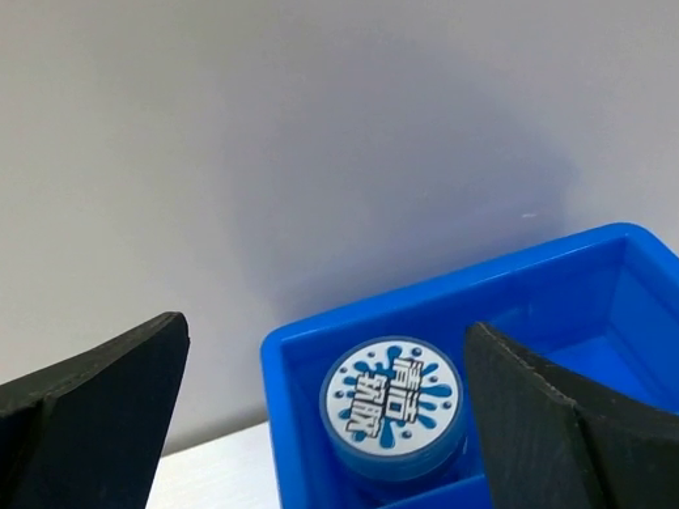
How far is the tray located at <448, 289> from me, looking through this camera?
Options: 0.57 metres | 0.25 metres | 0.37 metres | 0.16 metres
0.25 metres
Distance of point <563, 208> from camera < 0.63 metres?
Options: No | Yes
Yes
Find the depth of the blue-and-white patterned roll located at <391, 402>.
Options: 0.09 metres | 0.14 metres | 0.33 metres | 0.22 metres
0.22 metres
